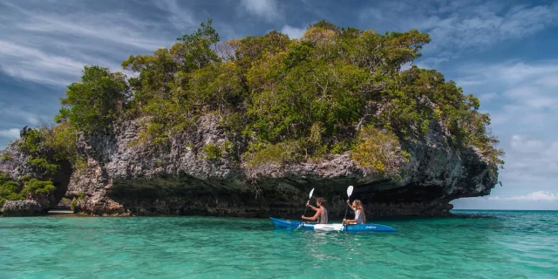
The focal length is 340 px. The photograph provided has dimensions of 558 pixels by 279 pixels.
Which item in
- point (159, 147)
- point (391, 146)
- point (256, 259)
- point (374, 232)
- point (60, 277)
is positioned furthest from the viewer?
point (159, 147)

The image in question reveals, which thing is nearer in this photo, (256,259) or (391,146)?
(256,259)

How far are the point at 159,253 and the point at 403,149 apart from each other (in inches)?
527

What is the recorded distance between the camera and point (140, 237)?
11602mm

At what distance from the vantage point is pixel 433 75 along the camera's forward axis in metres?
22.1

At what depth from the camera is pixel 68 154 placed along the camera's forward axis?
91.2ft

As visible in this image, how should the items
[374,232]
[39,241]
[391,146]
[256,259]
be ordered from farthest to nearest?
[391,146] → [374,232] → [39,241] → [256,259]

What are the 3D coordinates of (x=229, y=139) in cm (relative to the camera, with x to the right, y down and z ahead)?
(-276, 2, 1931)

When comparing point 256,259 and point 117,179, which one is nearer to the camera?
point 256,259

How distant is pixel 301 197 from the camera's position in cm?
2064

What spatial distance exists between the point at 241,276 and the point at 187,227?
932 centimetres

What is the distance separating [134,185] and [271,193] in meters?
9.11

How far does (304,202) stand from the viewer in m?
21.1

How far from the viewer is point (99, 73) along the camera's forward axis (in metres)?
22.8

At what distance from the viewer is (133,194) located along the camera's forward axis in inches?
966

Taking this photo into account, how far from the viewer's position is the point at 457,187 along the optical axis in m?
27.4

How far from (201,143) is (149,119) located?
433 centimetres

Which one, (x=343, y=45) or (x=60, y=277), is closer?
(x=60, y=277)

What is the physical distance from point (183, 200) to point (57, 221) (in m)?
7.64

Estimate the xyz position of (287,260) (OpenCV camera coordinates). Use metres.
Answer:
(0.19, 2.72, 7.77)

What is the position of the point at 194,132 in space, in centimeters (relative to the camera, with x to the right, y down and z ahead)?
(-490, -43, 2005)

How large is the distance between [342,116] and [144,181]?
1303cm

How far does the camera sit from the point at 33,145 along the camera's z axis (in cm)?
2659
